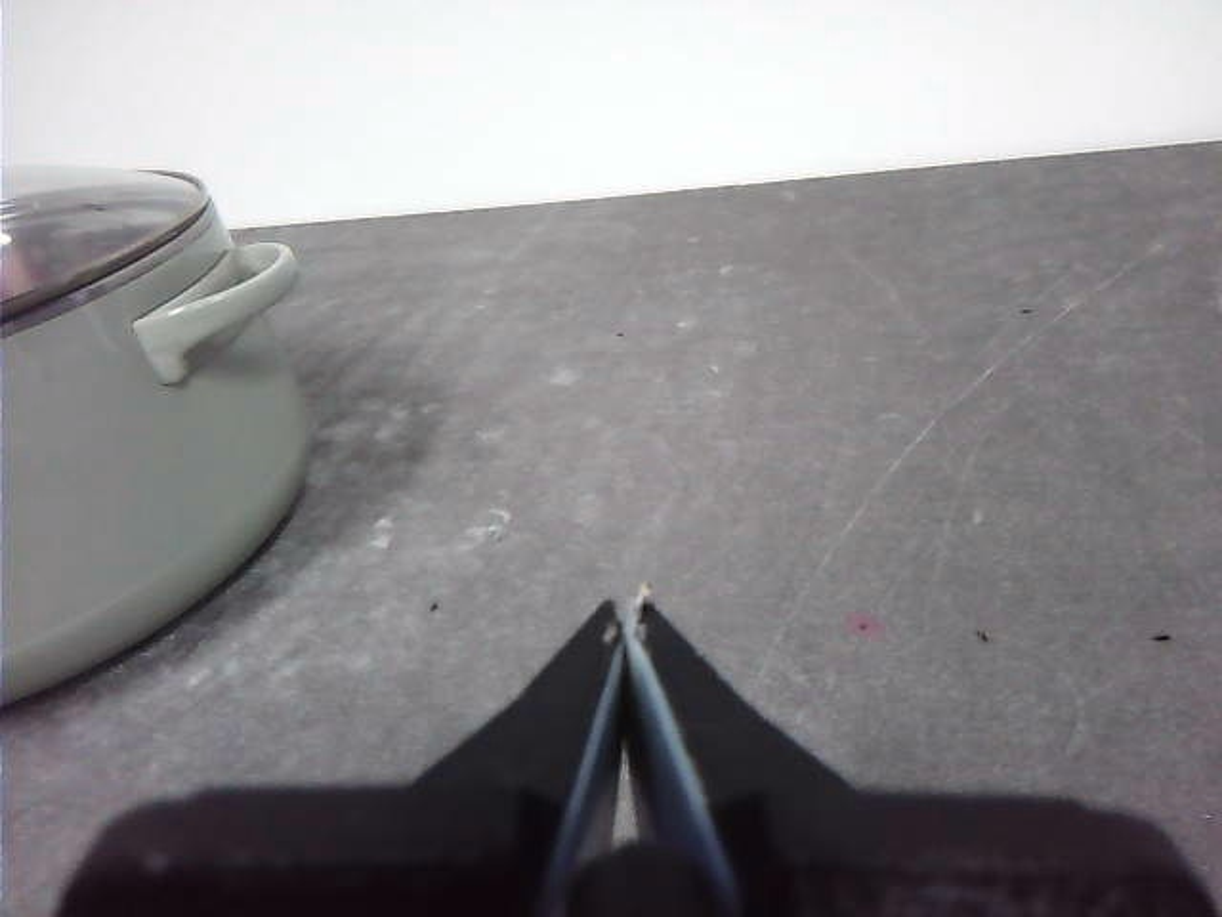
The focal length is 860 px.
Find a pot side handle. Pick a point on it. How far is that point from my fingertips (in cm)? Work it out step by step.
Where the fingertips would meet: at (625, 621), depth ≈ 13.4 cm
Pot side handle: at (193, 319), depth ≈ 29.1 cm
Ahead = object depth − fingertip depth = 29.1 − 13.4 = 15.7 cm
Right of the fingertips ≈ -14.5 cm
Down from the fingertips ≈ -7.2 cm
Distance = √(ahead² + right² + down²) = √(15.7² + (-14.5)² + (-7.2)²) = 22.6 cm
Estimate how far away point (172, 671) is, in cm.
32.0
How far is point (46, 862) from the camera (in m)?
0.256
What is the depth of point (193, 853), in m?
0.052
